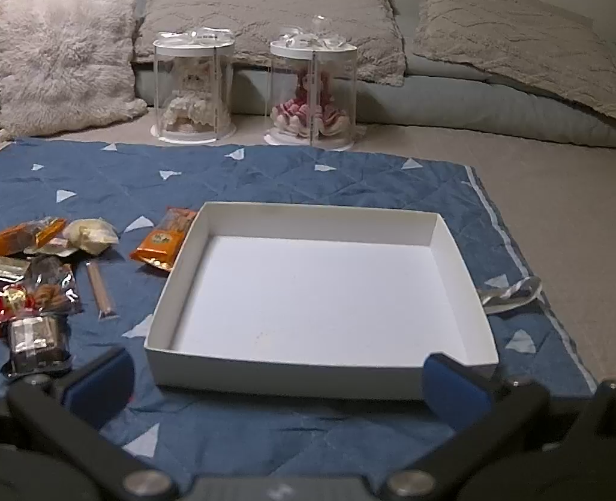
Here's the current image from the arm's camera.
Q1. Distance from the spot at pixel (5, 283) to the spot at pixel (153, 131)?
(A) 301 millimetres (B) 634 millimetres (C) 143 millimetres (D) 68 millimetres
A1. (B)

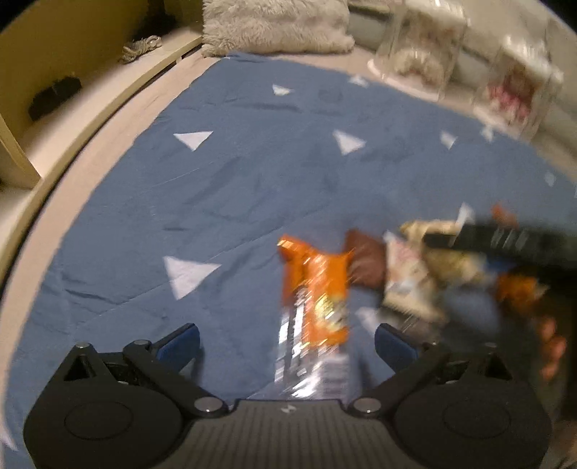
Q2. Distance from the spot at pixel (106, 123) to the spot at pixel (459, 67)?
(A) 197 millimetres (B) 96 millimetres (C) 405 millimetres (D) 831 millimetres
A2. (D)

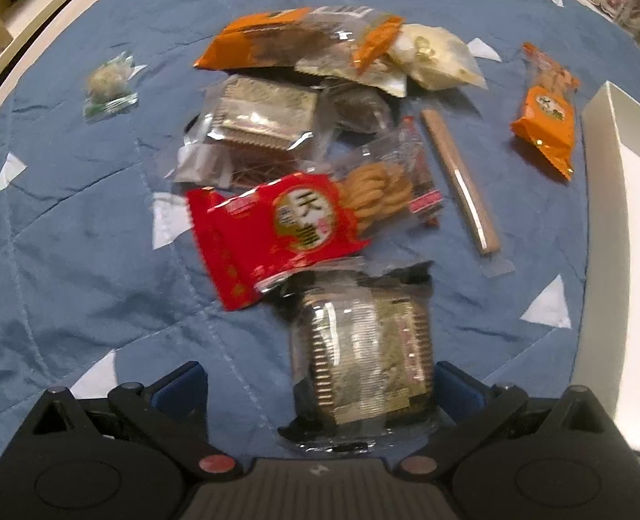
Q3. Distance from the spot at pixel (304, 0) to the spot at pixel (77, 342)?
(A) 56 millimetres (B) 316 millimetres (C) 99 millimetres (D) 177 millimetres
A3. (B)

